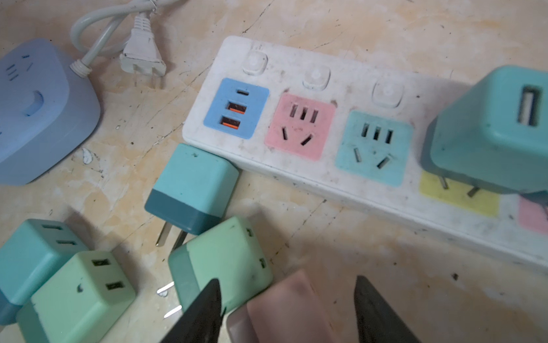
Can you measure the pale pink plug at pixel (285, 325) to the power strip at pixel (285, 73), in cm?
13.0
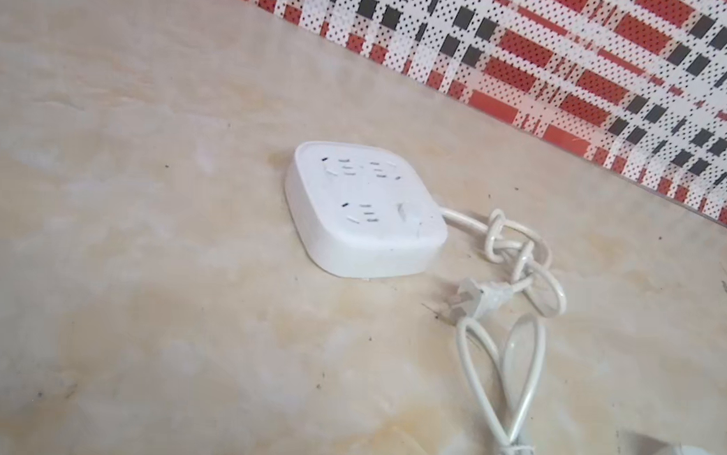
Can you measure the point at (444, 61) to the point at (278, 351), in cm?
46.7
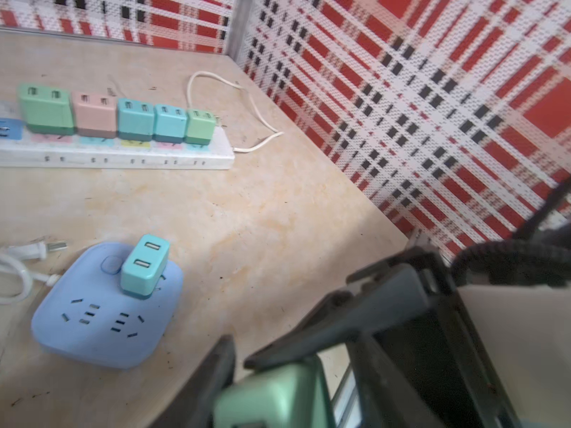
Can you measure the mint green plug at pixel (281, 400) to the point at (53, 154), in cm?
36.8
